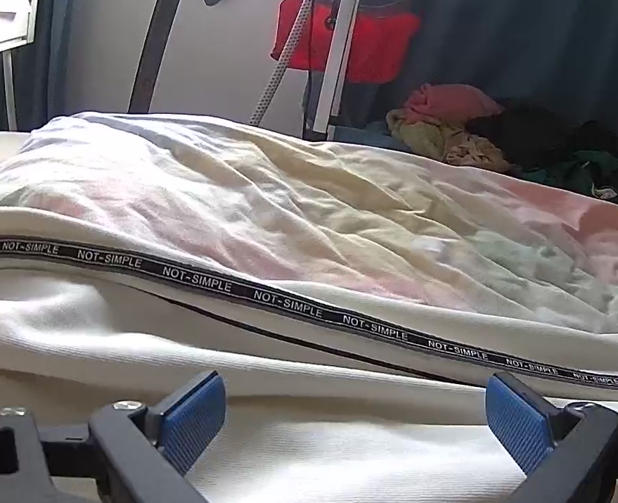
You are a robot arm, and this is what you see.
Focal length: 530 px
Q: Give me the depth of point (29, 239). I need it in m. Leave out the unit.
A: 0.290
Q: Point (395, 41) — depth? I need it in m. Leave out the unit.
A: 1.214
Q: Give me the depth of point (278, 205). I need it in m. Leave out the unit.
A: 0.512
